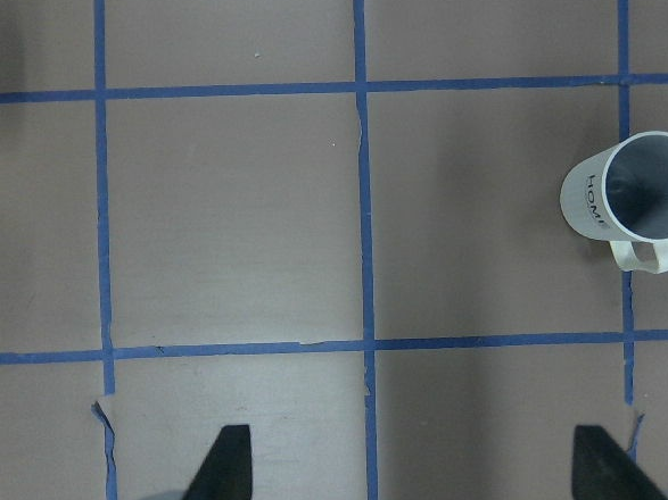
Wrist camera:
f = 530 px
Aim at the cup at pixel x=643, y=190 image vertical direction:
up
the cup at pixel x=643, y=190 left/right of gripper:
right
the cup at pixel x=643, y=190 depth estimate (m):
0.470
